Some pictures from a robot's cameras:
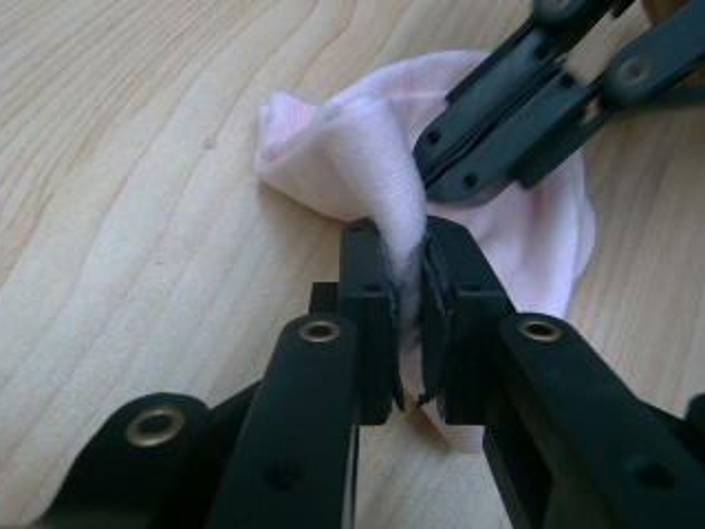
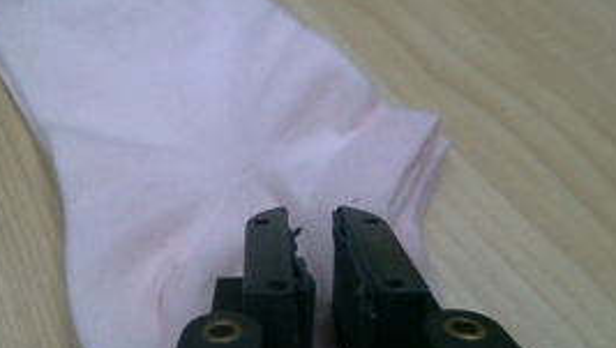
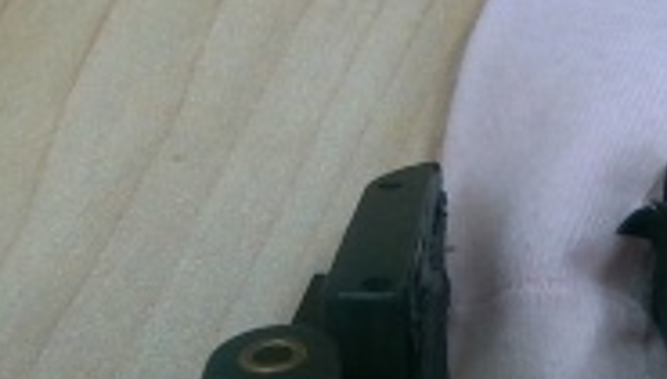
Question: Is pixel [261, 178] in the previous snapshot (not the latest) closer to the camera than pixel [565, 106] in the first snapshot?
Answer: No.

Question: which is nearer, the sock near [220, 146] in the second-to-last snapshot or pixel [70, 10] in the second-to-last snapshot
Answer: The sock near [220, 146] in the second-to-last snapshot.

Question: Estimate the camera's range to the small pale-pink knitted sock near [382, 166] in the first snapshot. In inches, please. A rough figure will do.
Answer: ~3 inches.

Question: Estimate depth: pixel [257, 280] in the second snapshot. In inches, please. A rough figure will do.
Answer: ~3 inches.

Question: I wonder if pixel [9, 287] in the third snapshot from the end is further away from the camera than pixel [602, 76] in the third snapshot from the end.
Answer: Yes.

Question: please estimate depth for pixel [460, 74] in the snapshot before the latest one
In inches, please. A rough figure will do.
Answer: ~7 inches.

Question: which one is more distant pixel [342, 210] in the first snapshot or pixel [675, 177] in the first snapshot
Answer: Pixel [675, 177] in the first snapshot.

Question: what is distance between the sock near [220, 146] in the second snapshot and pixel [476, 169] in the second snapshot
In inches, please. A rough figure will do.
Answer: ~3 inches.

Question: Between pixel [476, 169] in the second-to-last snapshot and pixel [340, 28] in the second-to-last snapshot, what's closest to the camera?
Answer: Pixel [476, 169] in the second-to-last snapshot.

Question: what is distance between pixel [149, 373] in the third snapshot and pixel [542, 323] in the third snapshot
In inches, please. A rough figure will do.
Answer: ~2 inches.

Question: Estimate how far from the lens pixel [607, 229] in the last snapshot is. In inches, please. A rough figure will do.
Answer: ~4 inches.

